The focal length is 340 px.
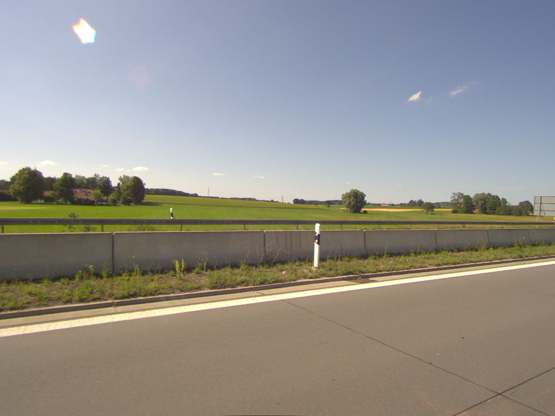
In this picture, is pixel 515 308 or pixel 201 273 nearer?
pixel 515 308

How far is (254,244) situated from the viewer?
835 cm

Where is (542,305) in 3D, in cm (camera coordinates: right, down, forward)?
(436, 155, 579)

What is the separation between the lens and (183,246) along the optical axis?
24.4 feet

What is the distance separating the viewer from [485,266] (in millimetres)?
10083

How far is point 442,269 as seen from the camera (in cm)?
920

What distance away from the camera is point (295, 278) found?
7383mm

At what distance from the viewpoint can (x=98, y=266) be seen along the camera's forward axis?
6385 mm

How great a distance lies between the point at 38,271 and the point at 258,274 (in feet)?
13.2

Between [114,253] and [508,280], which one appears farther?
[508,280]

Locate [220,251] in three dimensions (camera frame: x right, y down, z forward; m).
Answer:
(-1.33, 0.98, 7.89)

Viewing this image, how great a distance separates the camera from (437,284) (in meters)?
7.18

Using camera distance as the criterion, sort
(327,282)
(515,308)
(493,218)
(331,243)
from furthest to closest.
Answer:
(493,218) → (331,243) → (327,282) → (515,308)

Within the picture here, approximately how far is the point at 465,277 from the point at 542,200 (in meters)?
55.8

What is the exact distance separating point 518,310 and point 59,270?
25.4 feet

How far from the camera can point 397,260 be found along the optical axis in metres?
9.70

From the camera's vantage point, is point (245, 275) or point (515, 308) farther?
point (245, 275)

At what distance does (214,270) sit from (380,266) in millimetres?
4467

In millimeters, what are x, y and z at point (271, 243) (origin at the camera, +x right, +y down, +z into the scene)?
(-160, 855, 8652)

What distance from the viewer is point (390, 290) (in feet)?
21.3

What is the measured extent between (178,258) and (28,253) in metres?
2.68

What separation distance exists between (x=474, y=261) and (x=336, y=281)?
614 cm

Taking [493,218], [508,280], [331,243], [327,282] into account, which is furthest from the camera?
[493,218]
